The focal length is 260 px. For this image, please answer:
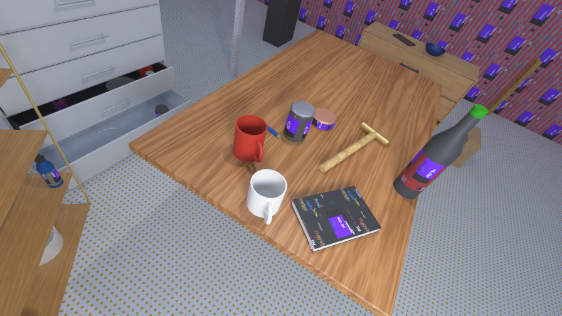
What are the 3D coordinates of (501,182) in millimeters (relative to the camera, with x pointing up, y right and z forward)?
(-202, 1796, 2153)

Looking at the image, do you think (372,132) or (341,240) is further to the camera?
(372,132)

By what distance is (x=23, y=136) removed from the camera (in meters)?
0.92

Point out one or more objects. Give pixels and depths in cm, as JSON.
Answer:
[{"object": "mug", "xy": [248, 142], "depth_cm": 67.1}, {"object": "can", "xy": [323, 119], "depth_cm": 87.5}, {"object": "bottle", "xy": [436, 155], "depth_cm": 64.6}]

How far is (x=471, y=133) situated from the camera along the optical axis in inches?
81.88

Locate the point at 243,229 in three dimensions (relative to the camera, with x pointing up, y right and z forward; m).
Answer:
(-0.381, -0.201, 1.401)

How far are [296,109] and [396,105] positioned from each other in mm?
569

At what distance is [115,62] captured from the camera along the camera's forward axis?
56.03 inches

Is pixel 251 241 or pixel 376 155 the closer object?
pixel 376 155

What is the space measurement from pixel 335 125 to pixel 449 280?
3.971ft

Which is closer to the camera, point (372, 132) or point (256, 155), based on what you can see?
point (256, 155)

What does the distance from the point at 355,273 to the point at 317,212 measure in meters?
0.16

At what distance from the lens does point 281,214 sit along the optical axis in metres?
0.64

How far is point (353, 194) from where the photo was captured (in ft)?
2.31

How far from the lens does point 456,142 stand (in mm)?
617

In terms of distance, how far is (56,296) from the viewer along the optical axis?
1.04 metres

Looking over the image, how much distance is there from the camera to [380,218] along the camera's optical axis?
0.69 meters

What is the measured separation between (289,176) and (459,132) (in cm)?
41.9
